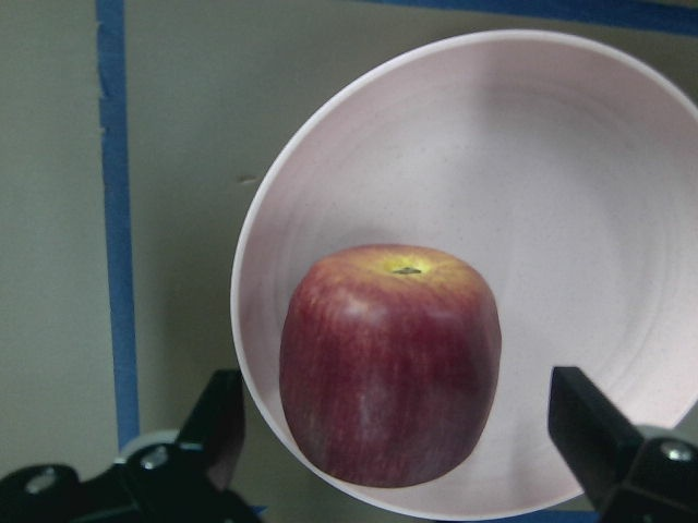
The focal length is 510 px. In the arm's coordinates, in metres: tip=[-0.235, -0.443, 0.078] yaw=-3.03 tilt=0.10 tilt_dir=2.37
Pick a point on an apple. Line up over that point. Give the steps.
Apple: pixel (390, 338)
Spot straight below the gripper: (394, 383)
Offset right in the picture ≈ -0.002 m
Offset up in the picture ≈ 0.020 m
Picture right, in the arm's axes = (cos(yaw), sin(yaw)) = (cos(-3.03), sin(-3.03)) = (-0.994, -0.111)
Picture up, in the arm's axes = (-sin(yaw), cos(yaw)) = (0.111, -0.994)
Move = offset right × picture right + offset up × picture up = -0.002 × (-0.994, -0.111) + 0.020 × (0.111, -0.994) = (0.004, -0.020) m
New position = tip + move = (-0.235, -0.443) + (0.004, -0.020) = (-0.231, -0.463) m
Distance to move = √(0.004² + (-0.020)²) = 0.02040 m
Lined up already (within 0.02 m)? 0.02040 ≥ 0.02, so no
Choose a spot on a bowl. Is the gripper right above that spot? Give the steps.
Bowl: pixel (531, 155)
Spot straight below the gripper: (394, 383)
Offset right in the picture ≈ 0.059 m
Offset up in the picture ≈ 0.064 m
Picture right, in the arm's axes = (cos(yaw), sin(yaw)) = (cos(-3.03), sin(-3.03)) = (-0.994, -0.111)
Picture up, in the arm's axes = (-sin(yaw), cos(yaw)) = (0.111, -0.994)
Move = offset right × picture right + offset up × picture up = 0.059 × (-0.994, -0.111) + 0.064 × (0.111, -0.994) = (-0.052, -0.070) m
New position = tip + move = (-0.235, -0.443) + (-0.052, -0.070) = (-0.287, -0.513) m
Distance to move = √((-0.052)² + (-0.070)²) = 0.087 m
Lined up (within 0.02 m)? 0.087 ≥ 0.02, so no
